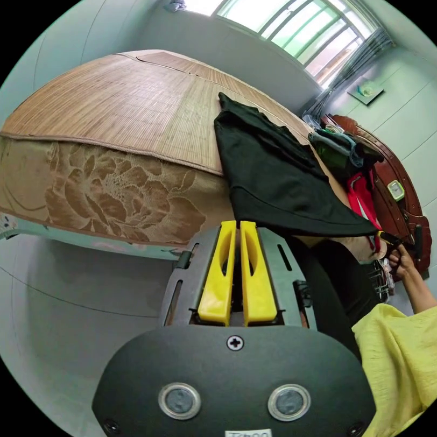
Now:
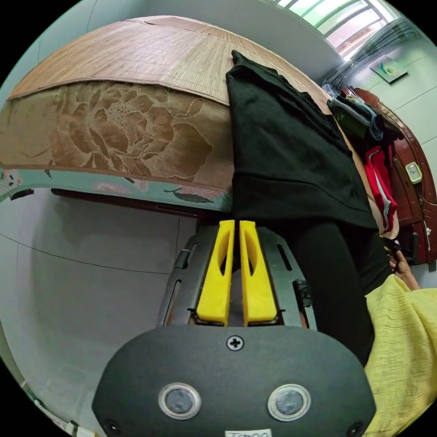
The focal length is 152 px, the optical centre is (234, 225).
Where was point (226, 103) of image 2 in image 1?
[217, 170]
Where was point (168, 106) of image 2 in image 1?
[162, 180]
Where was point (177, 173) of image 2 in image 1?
[173, 238]
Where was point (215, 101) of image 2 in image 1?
[206, 172]
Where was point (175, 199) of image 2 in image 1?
[171, 256]
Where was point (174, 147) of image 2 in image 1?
[170, 219]
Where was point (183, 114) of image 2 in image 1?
[178, 188]
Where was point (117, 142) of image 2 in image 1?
[115, 212]
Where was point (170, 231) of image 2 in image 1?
[164, 276]
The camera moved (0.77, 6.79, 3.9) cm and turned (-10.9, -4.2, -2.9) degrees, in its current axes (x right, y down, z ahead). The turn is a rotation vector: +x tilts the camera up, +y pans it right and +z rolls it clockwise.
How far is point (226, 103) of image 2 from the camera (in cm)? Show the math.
Same point in image 1: (217, 170)
Lens distortion: too large to triangulate
Depth ≈ 23.7 cm
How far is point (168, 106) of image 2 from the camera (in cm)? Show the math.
Same point in image 1: (162, 180)
Lens distortion: too large to triangulate
Depth ≈ 19.6 cm
